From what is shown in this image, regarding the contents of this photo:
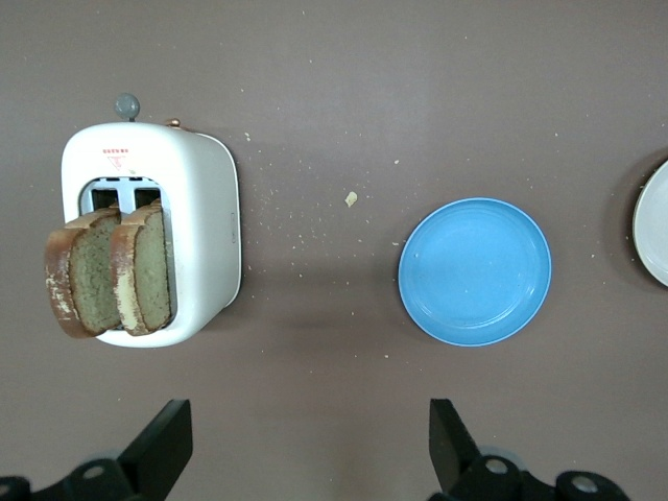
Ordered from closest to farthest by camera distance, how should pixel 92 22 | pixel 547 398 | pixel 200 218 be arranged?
pixel 200 218 < pixel 92 22 < pixel 547 398

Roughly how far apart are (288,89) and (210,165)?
0.156 metres

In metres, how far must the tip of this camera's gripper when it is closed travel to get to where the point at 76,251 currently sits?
0.265

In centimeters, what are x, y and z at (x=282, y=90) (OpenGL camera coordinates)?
(-6.9, 20.7, -50.7)

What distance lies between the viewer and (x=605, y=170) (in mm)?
518

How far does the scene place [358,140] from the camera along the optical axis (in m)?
0.517

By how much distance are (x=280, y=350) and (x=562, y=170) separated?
0.448m

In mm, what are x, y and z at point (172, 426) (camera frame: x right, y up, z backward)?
(-55, -57, -134)

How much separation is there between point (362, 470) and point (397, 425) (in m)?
0.091

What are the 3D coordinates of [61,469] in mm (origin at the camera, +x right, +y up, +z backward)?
(-426, -330, -618)

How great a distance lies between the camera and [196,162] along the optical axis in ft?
1.299

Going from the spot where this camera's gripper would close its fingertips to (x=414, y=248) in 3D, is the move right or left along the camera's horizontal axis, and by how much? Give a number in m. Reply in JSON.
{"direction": "right", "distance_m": 0.112}

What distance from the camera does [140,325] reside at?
33.4cm

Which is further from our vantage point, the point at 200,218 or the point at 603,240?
the point at 603,240

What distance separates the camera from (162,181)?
37.2 cm

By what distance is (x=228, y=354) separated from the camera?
22.69 inches

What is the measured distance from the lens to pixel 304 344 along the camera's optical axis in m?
0.571

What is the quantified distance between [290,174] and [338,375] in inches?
11.35

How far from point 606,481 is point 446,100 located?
48.6cm

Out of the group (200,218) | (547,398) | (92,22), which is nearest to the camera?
(200,218)

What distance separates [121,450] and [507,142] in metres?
0.708

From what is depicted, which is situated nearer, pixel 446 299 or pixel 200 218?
pixel 200 218

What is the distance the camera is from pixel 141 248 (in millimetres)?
332

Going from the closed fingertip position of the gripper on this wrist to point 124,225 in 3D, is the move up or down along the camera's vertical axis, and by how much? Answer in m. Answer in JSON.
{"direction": "up", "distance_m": 0.086}

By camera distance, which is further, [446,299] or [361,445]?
[361,445]

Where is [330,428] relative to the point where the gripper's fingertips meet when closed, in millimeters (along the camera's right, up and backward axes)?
(0, -194, -431)

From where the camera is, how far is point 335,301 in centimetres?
55.8
